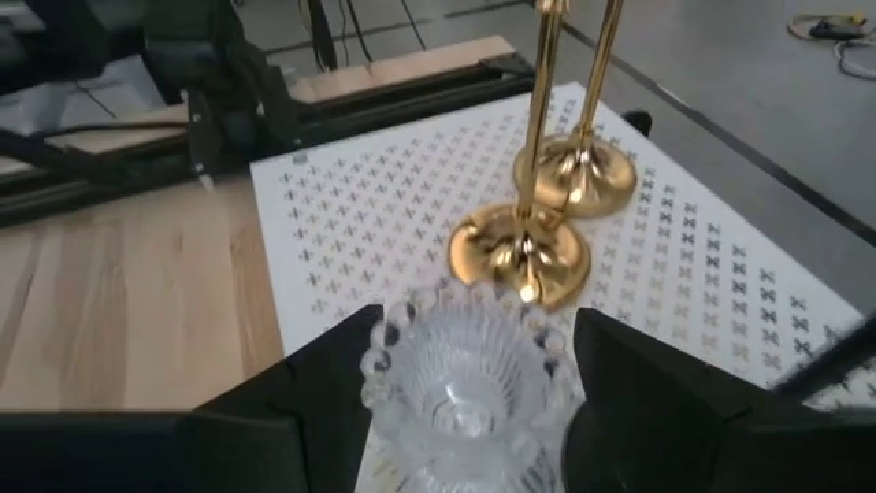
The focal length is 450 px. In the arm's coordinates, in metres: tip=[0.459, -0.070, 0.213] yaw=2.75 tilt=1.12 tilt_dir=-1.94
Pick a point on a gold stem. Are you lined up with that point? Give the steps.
Gold stem: pixel (589, 128)
Where the gripper would land, going straight down: (479, 431)
Gap right in the picture ≈ 0.064 m
Gap up in the picture ≈ 0.143 m
Picture right, in the arm's axes = (cos(yaw), sin(yaw)) = (cos(2.75), sin(2.75)) = (-0.924, 0.382)
Picture up, in the arm's axes = (-sin(yaw), cos(yaw)) = (-0.382, -0.924)
Move = gap right · picture right + gap up · picture up = 0.064 · (-0.924, 0.382) + 0.143 · (-0.382, -0.924) = (-0.114, -0.108) m
New position = tip + move = (0.459, -0.070) + (-0.114, -0.108) = (0.345, -0.178) m
Length of the move = √((-0.114)² + (-0.108)²) = 0.157 m
Lined up (within 0.02 m)? 0.157 ≥ 0.02, so no
